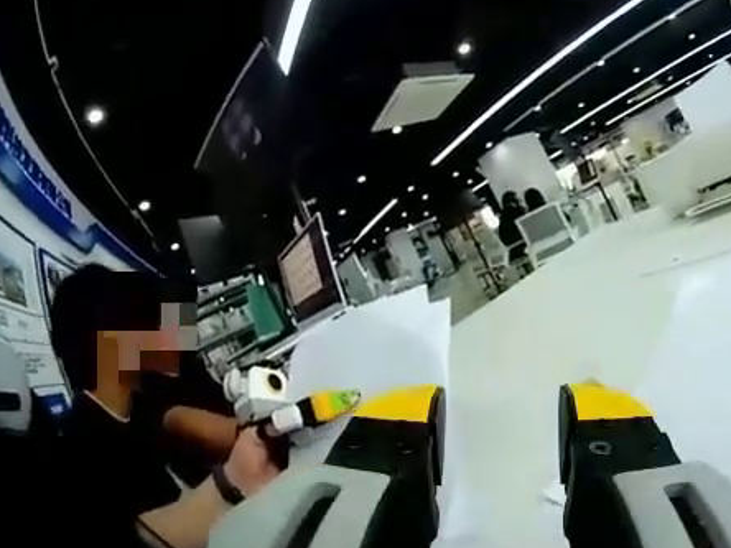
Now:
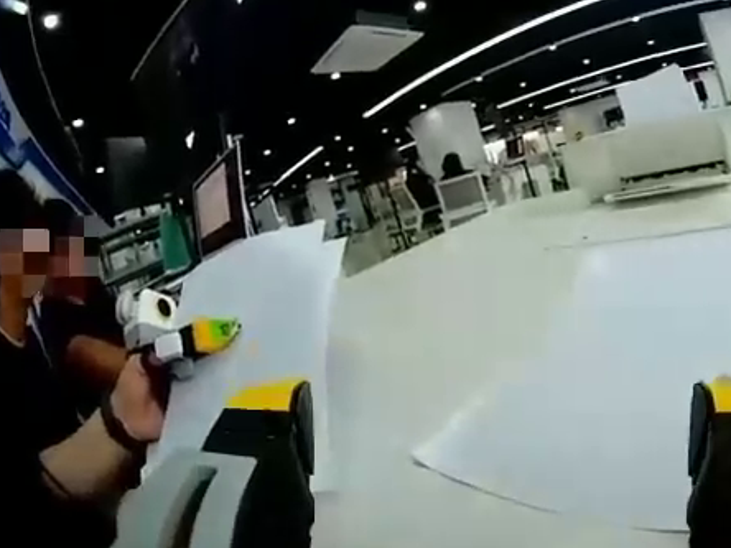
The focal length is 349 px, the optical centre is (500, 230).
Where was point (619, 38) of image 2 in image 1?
[662, 39]
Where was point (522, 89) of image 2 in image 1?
[582, 110]
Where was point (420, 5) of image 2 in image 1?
[464, 48]
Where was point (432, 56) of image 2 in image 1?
[487, 95]
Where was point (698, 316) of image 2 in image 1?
out of view
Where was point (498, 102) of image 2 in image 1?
[561, 128]
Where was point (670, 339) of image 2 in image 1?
out of view
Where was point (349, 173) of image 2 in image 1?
[428, 220]
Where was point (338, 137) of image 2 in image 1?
[411, 187]
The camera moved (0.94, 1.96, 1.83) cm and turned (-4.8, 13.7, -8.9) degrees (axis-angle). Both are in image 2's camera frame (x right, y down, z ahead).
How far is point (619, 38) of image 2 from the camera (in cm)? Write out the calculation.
Match in image 1: (662, 39)
Lens distortion: too large to triangulate
Depth ≈ 470.0 cm
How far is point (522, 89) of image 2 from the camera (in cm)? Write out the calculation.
Match in image 1: (582, 110)
Lens distortion: too large to triangulate
Depth ≈ 509.8 cm
